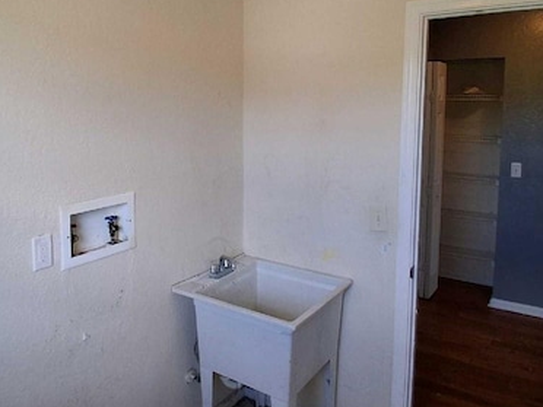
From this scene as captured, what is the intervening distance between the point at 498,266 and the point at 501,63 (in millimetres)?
1677

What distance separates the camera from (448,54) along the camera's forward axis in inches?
159

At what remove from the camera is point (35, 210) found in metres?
1.46

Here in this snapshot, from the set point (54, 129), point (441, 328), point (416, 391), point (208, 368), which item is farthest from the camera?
point (441, 328)

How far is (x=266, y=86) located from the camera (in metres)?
2.40

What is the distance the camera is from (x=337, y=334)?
2381 millimetres

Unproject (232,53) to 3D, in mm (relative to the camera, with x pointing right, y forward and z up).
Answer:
(-201, 2339, 769)

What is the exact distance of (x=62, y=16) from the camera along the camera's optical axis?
1.45m

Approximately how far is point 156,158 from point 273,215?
79 cm

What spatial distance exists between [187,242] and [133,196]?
0.43 meters

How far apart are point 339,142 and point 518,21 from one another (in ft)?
7.55

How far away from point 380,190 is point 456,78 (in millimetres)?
2654

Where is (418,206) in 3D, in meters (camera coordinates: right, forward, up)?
(0.63, 2.19, 0.00)

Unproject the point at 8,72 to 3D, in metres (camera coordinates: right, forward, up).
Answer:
(-0.81, 1.32, 0.40)

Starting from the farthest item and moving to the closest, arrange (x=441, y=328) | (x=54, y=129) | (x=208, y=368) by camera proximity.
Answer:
1. (x=441, y=328)
2. (x=208, y=368)
3. (x=54, y=129)

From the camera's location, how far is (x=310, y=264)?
8.05 ft

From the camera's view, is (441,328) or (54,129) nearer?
(54,129)

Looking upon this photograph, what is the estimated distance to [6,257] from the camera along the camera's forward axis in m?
1.39

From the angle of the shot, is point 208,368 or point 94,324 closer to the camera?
point 94,324

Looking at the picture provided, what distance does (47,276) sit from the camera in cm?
154

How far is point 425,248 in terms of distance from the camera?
416 cm

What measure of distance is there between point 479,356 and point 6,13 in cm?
336

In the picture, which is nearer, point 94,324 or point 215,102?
point 94,324
